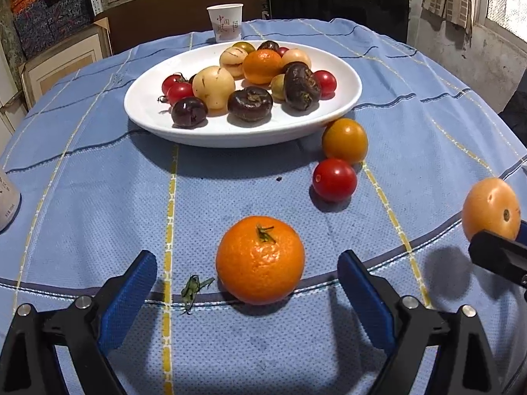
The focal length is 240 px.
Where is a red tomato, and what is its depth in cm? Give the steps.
Position in the image: (334, 179)
Edge pixels: (321, 161), (346, 198)
Size in pixels = sqrt((346 - 321)^2 + (198 - 161)^2) = 45 px
True size ≈ 2.9 cm
Distance from the camera = focal length * true size / size in pixels = 240 * 2.9 / 45 = 15.5 cm
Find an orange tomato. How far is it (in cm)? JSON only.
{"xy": [261, 64], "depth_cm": 23.3}
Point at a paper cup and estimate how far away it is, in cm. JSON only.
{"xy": [225, 17], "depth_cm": 36.9}
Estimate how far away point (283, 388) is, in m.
0.087
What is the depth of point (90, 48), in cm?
88.0
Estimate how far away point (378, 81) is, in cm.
27.6
